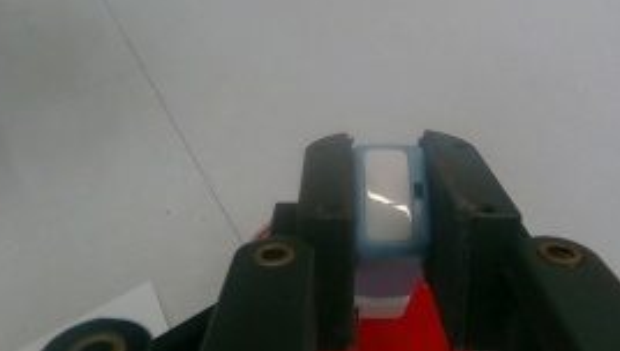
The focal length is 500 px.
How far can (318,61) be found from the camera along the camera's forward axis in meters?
0.233

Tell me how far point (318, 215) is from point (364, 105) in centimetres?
14.7

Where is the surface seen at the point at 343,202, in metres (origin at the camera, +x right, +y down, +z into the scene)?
(0.005, 0.004, 0.079)

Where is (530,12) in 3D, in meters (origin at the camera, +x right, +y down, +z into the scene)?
(0.110, -0.081, 0.238)

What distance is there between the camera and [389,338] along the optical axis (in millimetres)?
150

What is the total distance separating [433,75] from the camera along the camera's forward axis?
0.222m

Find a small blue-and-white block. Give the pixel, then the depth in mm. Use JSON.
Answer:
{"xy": [387, 206], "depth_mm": 89}

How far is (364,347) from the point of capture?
0.149 metres

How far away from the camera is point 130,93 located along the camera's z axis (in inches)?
9.19

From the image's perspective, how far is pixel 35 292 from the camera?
0.604 ft

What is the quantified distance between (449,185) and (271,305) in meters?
0.035

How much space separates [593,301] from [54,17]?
287 mm

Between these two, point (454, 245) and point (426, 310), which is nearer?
point (454, 245)

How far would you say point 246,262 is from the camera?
70 millimetres

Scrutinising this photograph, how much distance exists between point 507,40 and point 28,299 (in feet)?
0.735

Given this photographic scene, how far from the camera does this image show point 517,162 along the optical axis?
0.193m

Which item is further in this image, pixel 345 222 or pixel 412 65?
pixel 412 65

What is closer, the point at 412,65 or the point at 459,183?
the point at 459,183
